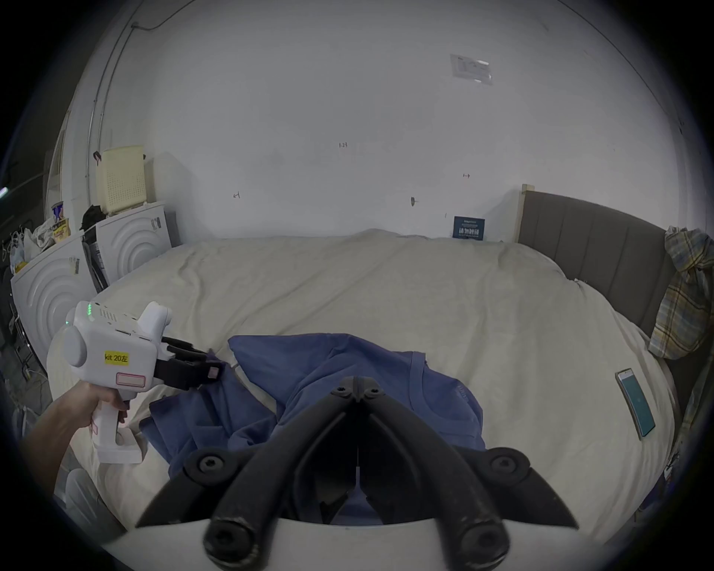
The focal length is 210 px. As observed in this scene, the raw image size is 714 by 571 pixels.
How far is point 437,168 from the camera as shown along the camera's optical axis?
877mm

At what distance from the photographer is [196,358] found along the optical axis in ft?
0.769

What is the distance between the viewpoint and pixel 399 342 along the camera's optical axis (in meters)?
0.336

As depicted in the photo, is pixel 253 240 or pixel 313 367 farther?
pixel 253 240

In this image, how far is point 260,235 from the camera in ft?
3.723

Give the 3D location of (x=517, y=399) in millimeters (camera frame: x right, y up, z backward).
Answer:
(222, -157, -209)

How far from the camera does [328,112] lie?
80.5cm

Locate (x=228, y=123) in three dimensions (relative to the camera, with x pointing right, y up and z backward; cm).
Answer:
(-75.1, 94.4, -84.0)

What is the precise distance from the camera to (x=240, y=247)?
2.912 feet

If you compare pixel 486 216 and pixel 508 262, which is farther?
pixel 486 216

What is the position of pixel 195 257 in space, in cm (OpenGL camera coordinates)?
(-72.6, 12.5, -76.4)

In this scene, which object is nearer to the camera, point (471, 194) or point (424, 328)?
point (424, 328)

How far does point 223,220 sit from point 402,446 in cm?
143.7

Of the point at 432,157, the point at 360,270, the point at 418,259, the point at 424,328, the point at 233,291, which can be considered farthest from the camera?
the point at 432,157

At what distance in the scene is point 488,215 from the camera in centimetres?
93.5

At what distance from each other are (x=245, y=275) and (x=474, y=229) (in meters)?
1.065

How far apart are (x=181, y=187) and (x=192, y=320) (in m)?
1.316

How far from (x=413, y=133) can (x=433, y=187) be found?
0.284m

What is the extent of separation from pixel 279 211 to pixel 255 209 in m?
0.158

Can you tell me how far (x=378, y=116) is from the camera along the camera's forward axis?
79.8 cm

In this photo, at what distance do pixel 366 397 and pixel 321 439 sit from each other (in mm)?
31

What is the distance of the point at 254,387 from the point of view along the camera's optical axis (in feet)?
0.839

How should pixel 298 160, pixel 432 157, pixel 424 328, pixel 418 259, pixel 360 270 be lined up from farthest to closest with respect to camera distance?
1. pixel 298 160
2. pixel 432 157
3. pixel 418 259
4. pixel 360 270
5. pixel 424 328
